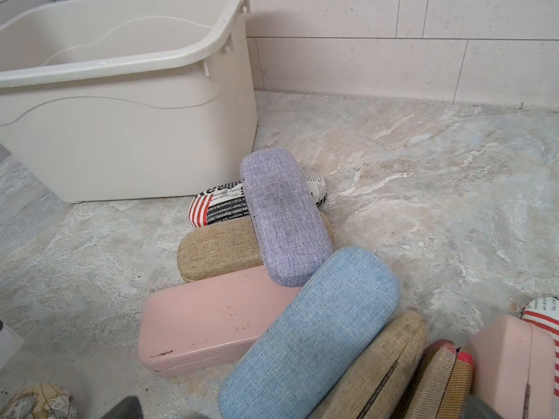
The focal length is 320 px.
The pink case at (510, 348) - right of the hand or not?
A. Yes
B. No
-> A. Yes
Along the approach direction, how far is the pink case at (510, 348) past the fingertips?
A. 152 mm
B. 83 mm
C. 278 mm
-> B. 83 mm
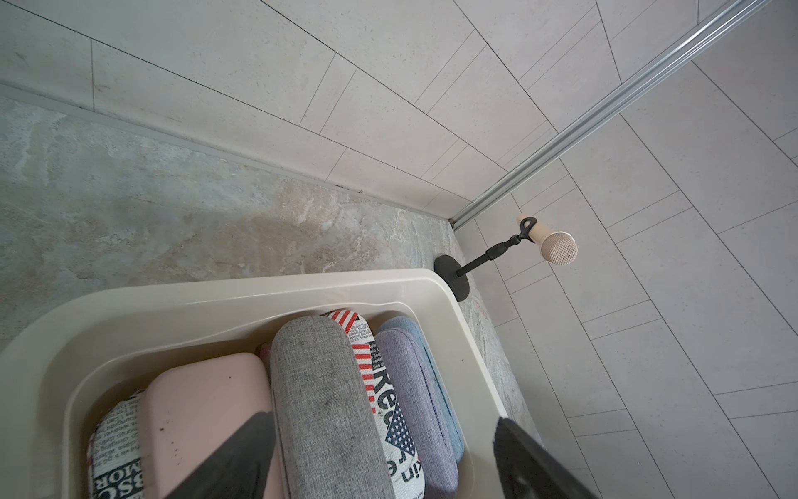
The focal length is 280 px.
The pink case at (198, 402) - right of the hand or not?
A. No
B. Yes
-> A. No
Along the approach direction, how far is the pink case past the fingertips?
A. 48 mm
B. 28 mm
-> A. 48 mm
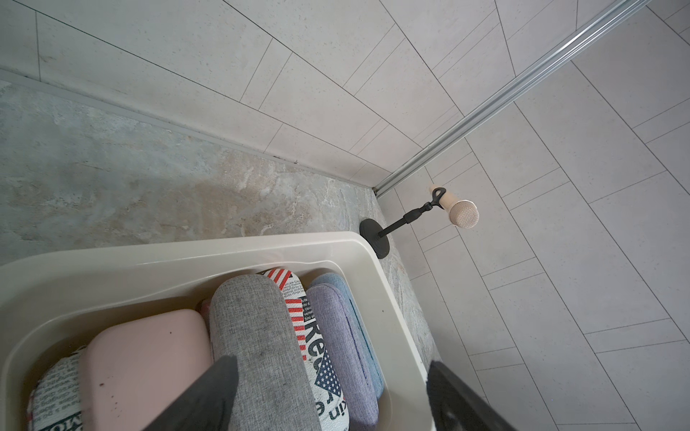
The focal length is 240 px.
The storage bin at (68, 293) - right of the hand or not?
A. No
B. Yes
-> A. No
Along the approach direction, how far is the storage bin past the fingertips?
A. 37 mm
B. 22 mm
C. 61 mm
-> A. 37 mm
